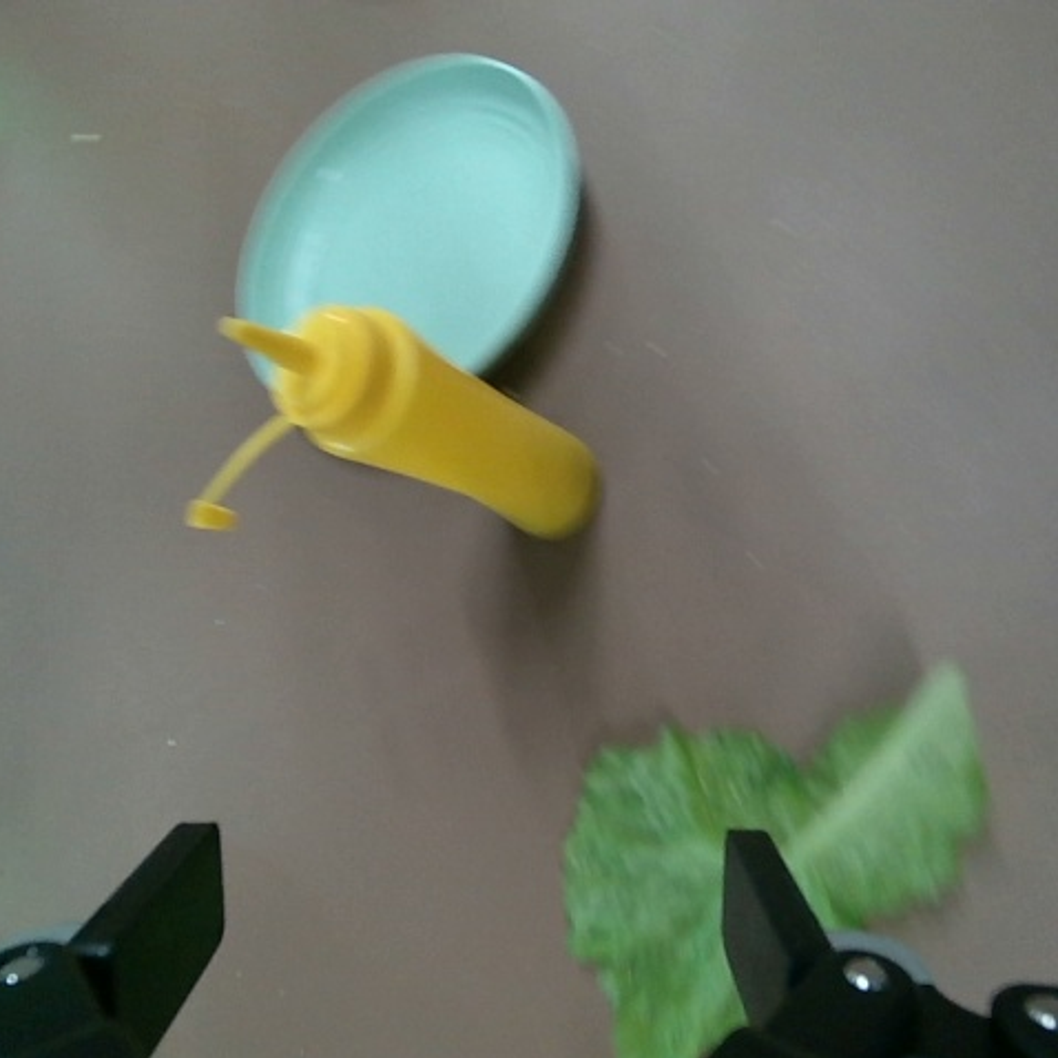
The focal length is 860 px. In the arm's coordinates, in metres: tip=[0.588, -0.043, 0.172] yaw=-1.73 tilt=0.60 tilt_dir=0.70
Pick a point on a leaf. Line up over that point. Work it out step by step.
Leaf: pixel (868, 824)
Spot straight below the gripper: (714, 806)
Gap right in the picture ≈ 0.053 m
Gap up in the picture ≈ -0.005 m
Picture right, in the arm's axes = (cos(yaw), sin(yaw)) = (cos(-1.73), sin(-1.73)) = (-0.159, -0.987)
Picture up, in the arm's axes = (-sin(yaw), cos(yaw)) = (0.987, -0.159)
Move = gap right × picture right + gap up × picture up = 0.053 × (-0.159, -0.987) + (-0.005) × (0.987, -0.159) = (-0.013, -0.052) m
New position = tip + move = (0.588, -0.043) + (-0.013, -0.052) = (0.575, -0.095) m
Length of the move = √((-0.013)² + (-0.052)²) = 0.054 m
Lined up before moving (within 0.02 m)? 0.054 ≥ 0.02, so no
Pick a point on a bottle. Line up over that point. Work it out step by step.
Bottle: pixel (370, 392)
Spot straight below the gripper: (714, 806)
Gap right in the picture ≈ -0.057 m
Gap up in the picture ≈ 0.120 m
Picture right, in the arm's axes = (cos(yaw), sin(yaw)) = (cos(-1.73), sin(-1.73)) = (-0.159, -0.987)
Picture up, in the arm's axes = (-sin(yaw), cos(yaw)) = (0.987, -0.159)
Move = gap right × picture right + gap up × picture up = -0.057 × (-0.159, -0.987) + 0.120 × (0.987, -0.159) = (0.128, 0.037) m
New position = tip + move = (0.588, -0.043) + (0.128, 0.037) = (0.716, -0.006) m
Length of the move = √(0.128² + 0.037²) = 0.133 m
Lined up before moving (within 0.02 m)? 0.133 ≥ 0.02, so no
